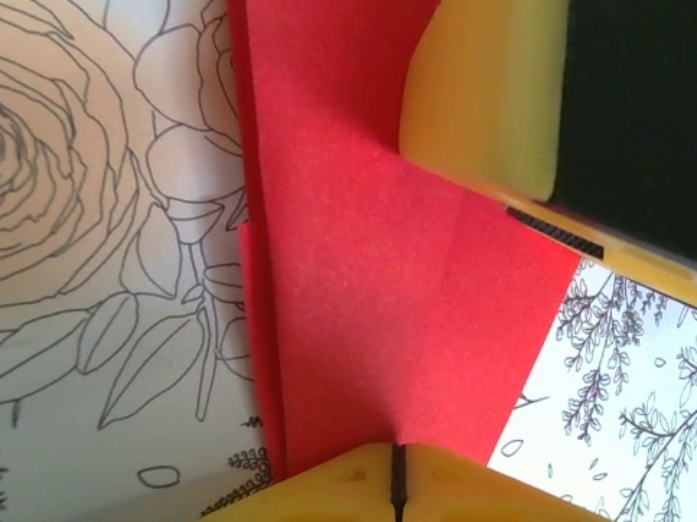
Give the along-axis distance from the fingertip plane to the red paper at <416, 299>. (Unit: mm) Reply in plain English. Moving straight along its axis, the tool tip reaches the level of the red paper at <416, 299> after 15 mm.
